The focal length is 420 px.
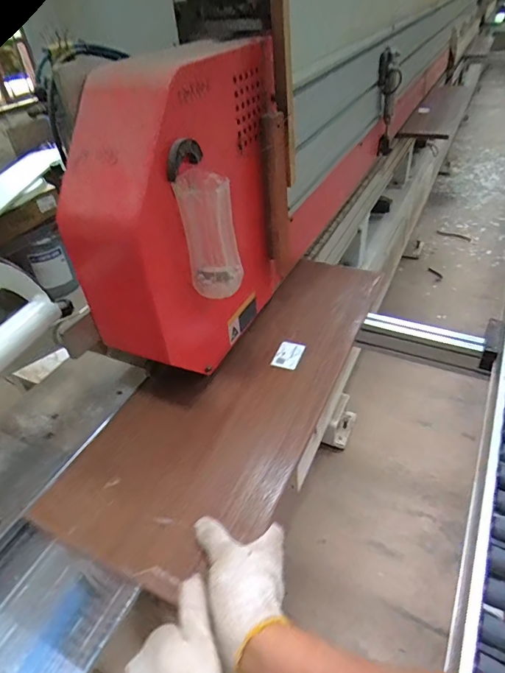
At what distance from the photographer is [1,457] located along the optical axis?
59.2 cm

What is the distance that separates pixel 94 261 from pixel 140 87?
19.5 cm

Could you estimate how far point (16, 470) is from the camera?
0.574 m

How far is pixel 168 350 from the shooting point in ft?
1.816

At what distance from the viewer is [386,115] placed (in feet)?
4.617

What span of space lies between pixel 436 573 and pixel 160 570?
118.4cm

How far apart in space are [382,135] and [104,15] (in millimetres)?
1043

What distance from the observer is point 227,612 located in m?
0.399

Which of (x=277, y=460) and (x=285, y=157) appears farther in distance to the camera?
(x=285, y=157)

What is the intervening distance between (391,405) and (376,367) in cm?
16.6

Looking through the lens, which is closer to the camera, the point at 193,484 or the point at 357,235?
the point at 193,484

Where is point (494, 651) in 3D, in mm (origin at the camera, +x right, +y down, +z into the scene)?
(235, 306, 412)

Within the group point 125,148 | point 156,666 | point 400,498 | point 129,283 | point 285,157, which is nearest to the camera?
point 156,666

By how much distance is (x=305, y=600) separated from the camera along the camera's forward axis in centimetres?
128.0

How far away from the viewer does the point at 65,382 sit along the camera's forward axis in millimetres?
702

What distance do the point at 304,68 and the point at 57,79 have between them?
107.5 centimetres

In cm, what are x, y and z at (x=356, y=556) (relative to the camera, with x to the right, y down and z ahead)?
(34.2, 72.1, 138.9)

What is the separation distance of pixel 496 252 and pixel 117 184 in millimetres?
2625

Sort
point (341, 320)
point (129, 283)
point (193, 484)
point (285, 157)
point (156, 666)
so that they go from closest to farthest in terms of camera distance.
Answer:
1. point (156, 666)
2. point (129, 283)
3. point (193, 484)
4. point (285, 157)
5. point (341, 320)

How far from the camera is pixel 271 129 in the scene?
2.066 feet

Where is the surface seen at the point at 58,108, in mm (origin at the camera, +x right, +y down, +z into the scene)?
(-218, -257, 477)

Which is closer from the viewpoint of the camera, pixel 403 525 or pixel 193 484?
pixel 193 484

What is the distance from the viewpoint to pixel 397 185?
6.835 ft
